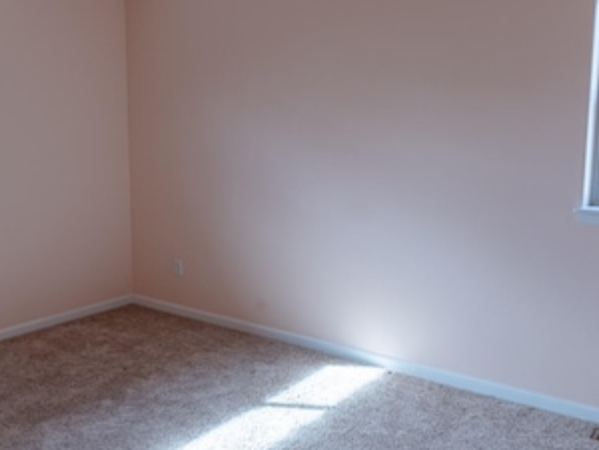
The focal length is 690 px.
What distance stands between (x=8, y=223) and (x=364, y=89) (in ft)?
7.72

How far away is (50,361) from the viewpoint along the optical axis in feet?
13.0

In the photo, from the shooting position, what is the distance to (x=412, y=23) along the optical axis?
361 centimetres

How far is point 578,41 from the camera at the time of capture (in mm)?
3190

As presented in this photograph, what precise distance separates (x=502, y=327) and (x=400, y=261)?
622 mm

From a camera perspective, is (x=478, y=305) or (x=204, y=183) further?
(x=204, y=183)

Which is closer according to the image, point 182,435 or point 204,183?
point 182,435

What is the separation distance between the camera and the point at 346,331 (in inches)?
163

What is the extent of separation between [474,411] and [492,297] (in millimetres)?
568

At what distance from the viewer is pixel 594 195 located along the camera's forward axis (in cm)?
336

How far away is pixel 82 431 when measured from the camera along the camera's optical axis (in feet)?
10.2

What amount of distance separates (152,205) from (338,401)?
215 centimetres

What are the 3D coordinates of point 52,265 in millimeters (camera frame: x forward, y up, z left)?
(4539, -270, 1673)

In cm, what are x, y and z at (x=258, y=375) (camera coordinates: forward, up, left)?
(383, -83, 24)

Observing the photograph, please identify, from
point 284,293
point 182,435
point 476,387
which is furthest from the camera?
point 284,293

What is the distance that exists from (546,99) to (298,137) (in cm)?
141

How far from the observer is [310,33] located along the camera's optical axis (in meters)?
3.97

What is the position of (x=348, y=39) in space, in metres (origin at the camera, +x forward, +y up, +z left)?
(3.84, 1.03, -0.26)

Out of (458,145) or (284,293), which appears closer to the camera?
(458,145)

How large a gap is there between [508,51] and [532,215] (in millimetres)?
789

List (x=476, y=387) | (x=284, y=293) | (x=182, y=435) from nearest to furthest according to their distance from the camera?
(x=182, y=435) < (x=476, y=387) < (x=284, y=293)

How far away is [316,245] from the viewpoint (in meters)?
4.17

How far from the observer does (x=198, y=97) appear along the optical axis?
14.9 ft
